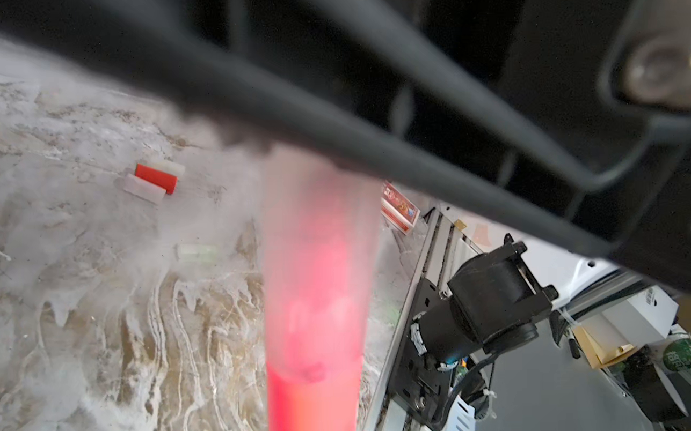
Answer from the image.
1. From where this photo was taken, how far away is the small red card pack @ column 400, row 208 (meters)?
Roughly 0.593 m
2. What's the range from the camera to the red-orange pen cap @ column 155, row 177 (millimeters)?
Roughly 344 mm
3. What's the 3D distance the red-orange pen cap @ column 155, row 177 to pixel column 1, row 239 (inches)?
Roughly 5.2 in
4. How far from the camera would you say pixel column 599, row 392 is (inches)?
Roughly 25.8 in
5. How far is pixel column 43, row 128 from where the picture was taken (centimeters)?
Roughly 31.6 cm
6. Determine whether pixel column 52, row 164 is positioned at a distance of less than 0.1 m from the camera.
No
